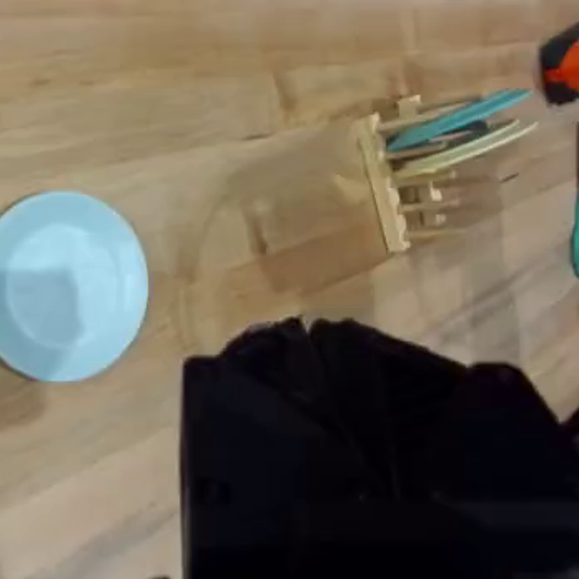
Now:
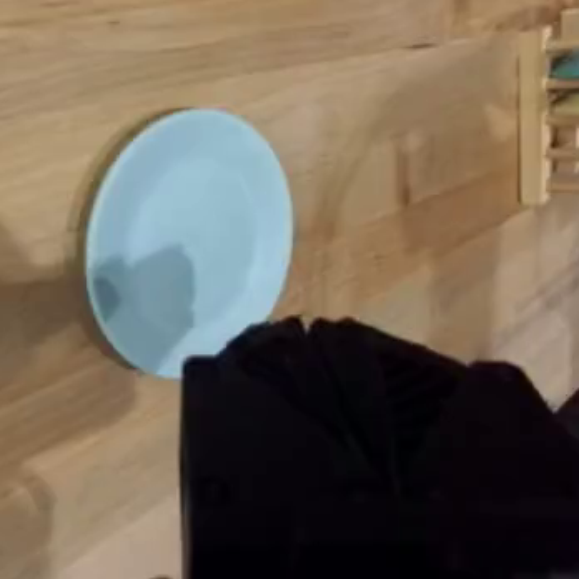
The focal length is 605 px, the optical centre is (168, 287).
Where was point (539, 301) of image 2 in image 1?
[435, 336]
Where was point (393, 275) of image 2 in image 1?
[260, 310]
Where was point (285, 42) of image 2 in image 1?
[128, 143]
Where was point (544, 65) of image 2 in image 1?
[378, 142]
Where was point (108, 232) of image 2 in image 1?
out of view
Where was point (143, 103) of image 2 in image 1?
[15, 190]
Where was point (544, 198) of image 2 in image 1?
[405, 245]
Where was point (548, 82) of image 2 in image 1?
[384, 154]
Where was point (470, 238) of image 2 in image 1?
[337, 281]
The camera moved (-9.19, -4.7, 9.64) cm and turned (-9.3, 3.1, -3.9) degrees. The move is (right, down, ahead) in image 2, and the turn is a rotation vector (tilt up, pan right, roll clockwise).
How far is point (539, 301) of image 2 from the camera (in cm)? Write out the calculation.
In image 1: (435, 336)
Lens distortion: small
With the camera's turn undone = (435, 336) rotated by (9.3, -3.1, 3.9) degrees = (396, 254)
Parallax in x = 396 - 539 = -143 px
Pixels from centre = 396 - 168 = 228 px
Depth = (focal length × move right - pixels from centre × move ahead) / parallax = (605 × (-9.19) - 228 × 9.64) / (-143) = (-5559.95 - 2197.92) / (-143) = -7757.87 / (-143) = 54.3 cm
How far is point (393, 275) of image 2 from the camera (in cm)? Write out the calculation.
In image 1: (260, 310)
Lens distortion: small
With the camera's turn undone = (260, 310) rotated by (9.3, -3.1, 3.9) degrees = (229, 217)
Parallax in x = 229 - 393 = -164 px
Pixels from centre = 229 - 168 = 61 px
Depth = (focal length × move right - pixels from centre × move ahead) / parallax = (605 × (-9.19) - 61 × 9.64) / (-164) = (-5559.95 - 588.04) / (-164) = -6147.99 / (-164) = 37.5 cm
